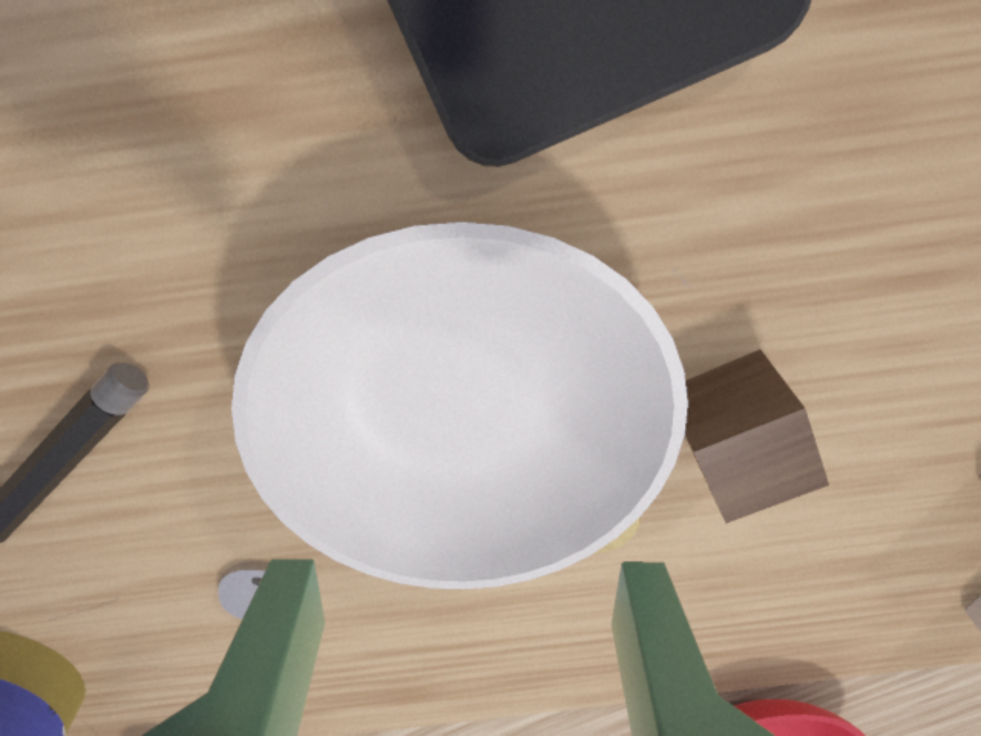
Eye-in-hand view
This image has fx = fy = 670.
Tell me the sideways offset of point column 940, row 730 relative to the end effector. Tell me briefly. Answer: 19.0 cm to the right.
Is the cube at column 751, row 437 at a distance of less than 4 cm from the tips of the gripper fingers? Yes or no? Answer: no
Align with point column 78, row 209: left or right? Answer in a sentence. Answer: It's left for point column 78, row 209.
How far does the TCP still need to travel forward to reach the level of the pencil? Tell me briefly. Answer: 6.3 cm in the pointing direction.
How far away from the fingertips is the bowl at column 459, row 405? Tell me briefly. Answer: Roughly 7.4 cm.
